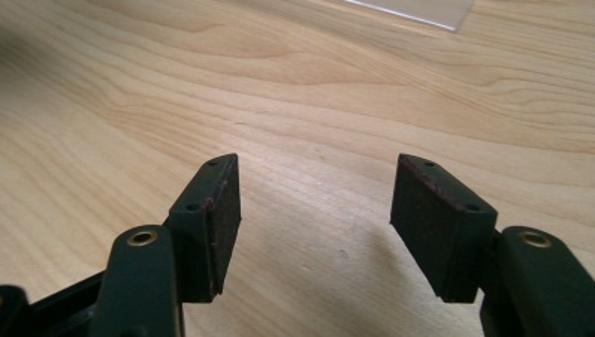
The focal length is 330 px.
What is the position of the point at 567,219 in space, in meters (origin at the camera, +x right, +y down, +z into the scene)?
(0.101, 0.019, 0.123)

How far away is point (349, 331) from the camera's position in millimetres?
109

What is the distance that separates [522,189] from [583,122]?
4.8 cm

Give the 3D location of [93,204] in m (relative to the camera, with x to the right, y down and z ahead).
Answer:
(-0.089, 0.016, 0.140)

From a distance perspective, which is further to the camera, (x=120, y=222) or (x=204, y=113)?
(x=204, y=113)

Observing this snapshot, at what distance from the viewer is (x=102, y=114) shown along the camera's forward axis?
0.166 meters

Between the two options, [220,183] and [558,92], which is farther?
[558,92]

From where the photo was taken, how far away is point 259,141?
0.150m

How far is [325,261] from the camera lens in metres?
0.121

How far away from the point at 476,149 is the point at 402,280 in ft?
0.219

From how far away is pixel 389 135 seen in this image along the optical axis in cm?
14.6

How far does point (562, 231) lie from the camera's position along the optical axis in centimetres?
12.1

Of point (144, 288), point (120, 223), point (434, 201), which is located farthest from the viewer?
point (120, 223)

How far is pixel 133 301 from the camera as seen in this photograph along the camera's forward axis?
0.049m

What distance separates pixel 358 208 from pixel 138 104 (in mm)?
124

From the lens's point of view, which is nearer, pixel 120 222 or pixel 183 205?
pixel 183 205

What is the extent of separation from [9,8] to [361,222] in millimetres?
277

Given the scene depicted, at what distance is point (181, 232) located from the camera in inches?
2.72

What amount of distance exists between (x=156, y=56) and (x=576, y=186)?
212 mm

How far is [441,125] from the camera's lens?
0.484ft

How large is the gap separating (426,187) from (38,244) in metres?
0.151

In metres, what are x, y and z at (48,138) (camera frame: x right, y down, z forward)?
(-0.126, -0.015, 0.160)

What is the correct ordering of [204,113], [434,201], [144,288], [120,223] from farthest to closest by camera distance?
1. [204,113]
2. [120,223]
3. [434,201]
4. [144,288]
